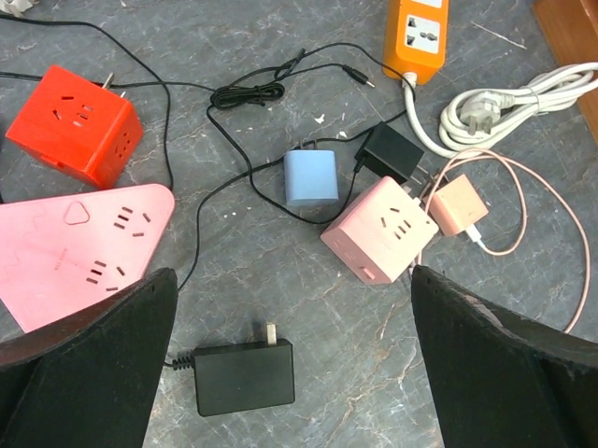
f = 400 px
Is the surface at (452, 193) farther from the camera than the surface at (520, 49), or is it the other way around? The surface at (520, 49) is the farther one.
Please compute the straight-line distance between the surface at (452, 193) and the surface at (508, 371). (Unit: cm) Around 29.6 centimeters, point to point.
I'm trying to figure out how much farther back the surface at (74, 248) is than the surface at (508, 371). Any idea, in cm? By about 19.2 centimeters.
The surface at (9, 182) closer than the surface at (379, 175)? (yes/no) Yes
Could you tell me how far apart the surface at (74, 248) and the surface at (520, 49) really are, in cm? Approximately 47.2 centimeters.
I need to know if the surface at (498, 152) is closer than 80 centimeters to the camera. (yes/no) Yes
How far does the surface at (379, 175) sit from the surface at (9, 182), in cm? Close to 30.2 centimeters.
